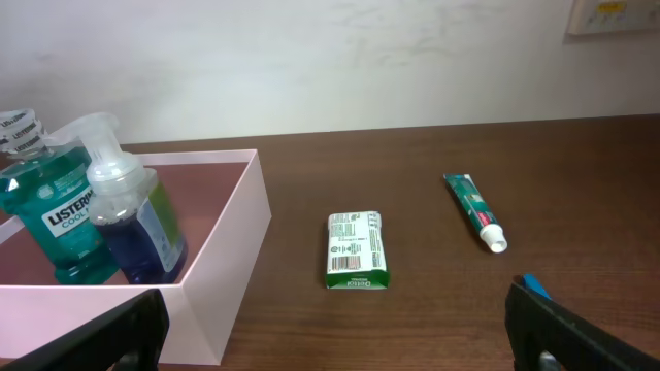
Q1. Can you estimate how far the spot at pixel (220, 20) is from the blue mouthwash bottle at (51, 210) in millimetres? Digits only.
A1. 382

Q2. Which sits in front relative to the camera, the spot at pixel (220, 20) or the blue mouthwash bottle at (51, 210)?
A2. blue mouthwash bottle at (51, 210)

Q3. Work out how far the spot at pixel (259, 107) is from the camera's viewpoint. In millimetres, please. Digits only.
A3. 610

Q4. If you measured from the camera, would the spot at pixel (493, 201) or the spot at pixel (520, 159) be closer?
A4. spot at pixel (493, 201)

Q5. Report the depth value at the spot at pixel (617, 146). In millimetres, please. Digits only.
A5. 487

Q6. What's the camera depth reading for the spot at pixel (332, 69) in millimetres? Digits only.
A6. 566

